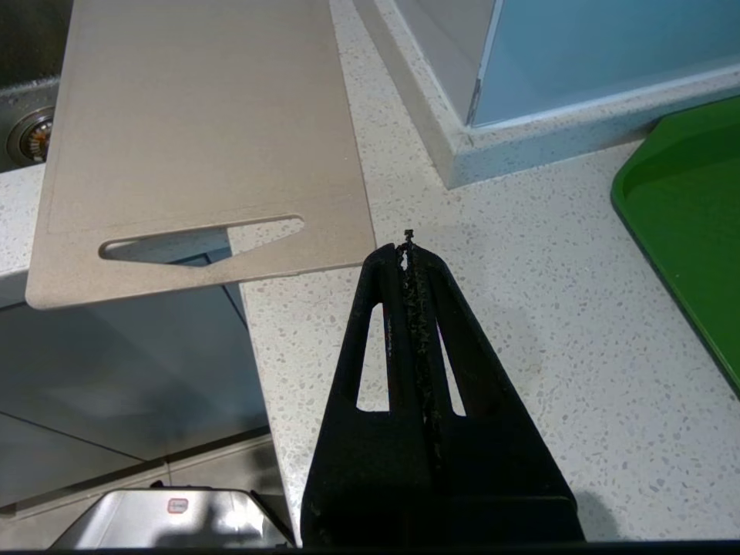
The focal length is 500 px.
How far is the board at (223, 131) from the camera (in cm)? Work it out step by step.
True span ≈ 26.0 cm
Edge pixels: (48, 156), (351, 114)
Span in the image = √((351 - 48)² + (156 - 114)²) = 306 px
Distance = focal length · true span / span in the image = 500 · 26.0 / 306 = 42.5 cm
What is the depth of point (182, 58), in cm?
46.2
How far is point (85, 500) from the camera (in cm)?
114.9
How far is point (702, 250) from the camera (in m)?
0.379
